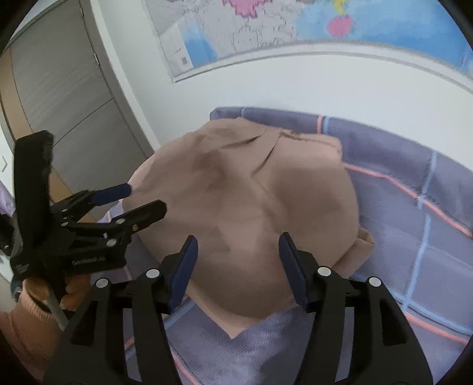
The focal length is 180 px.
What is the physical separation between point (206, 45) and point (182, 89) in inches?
8.12

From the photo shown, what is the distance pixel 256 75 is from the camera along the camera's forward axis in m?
0.252

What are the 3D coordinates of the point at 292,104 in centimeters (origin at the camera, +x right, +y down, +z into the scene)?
(8.4, -14.1, 24.4)

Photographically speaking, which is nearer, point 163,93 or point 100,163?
point 163,93

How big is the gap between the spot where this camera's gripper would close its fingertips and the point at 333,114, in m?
0.209

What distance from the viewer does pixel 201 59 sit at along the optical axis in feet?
1.002

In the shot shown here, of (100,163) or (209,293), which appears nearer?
(209,293)

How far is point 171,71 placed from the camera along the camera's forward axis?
420 mm

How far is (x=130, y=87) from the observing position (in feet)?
2.687

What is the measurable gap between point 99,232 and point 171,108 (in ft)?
2.036

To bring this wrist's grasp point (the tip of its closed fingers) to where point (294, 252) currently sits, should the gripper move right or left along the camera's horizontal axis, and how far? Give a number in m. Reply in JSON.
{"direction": "right", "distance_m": 0.028}

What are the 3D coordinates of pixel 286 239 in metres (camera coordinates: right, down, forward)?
(0.028, 0.024, 0.099)

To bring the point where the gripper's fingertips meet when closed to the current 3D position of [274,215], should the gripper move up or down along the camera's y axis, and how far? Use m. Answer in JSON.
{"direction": "up", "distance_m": 0.023}

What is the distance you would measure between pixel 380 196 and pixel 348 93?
12.7 cm

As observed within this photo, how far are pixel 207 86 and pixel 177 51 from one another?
0.141 m

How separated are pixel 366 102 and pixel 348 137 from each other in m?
0.053

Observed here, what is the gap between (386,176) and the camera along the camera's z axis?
6.66 inches

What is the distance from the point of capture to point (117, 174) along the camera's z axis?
0.967m

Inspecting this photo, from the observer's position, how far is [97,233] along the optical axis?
0.361 ft

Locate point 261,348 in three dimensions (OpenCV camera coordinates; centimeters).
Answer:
(1.6, 10.1, 9.1)

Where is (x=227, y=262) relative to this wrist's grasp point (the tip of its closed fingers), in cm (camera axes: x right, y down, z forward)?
(-0.8, 0.8, -1.0)

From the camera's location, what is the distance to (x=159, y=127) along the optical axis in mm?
867

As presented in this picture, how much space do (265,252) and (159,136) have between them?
1048 millimetres

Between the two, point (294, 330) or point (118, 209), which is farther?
point (118, 209)

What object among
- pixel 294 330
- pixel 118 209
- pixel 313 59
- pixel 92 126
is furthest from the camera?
pixel 92 126

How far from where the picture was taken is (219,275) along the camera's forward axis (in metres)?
0.116

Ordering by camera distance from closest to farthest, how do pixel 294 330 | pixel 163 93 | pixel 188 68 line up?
pixel 294 330 < pixel 188 68 < pixel 163 93
